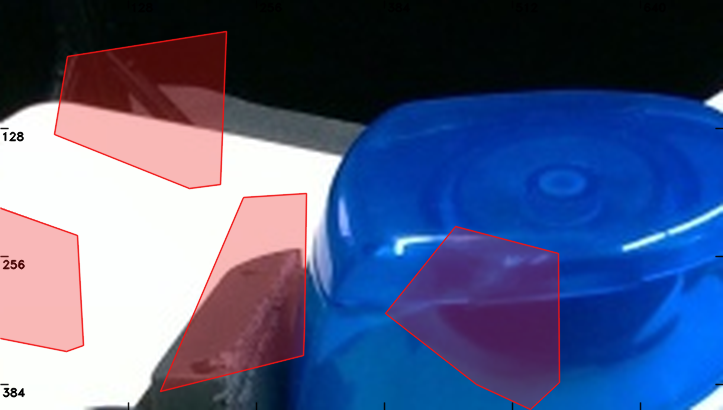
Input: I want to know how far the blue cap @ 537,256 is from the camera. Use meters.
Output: 0.063 metres.
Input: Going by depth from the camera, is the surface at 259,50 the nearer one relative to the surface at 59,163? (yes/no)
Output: No.
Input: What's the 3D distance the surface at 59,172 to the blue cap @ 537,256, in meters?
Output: 0.463 metres.
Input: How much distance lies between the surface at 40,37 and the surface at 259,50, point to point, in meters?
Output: 0.496 metres.
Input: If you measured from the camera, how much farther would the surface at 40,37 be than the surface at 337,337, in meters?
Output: 1.376 metres.
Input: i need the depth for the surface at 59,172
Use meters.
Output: 0.475 metres.
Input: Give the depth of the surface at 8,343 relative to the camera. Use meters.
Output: 0.351 metres.
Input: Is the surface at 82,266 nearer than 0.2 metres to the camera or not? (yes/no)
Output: No.
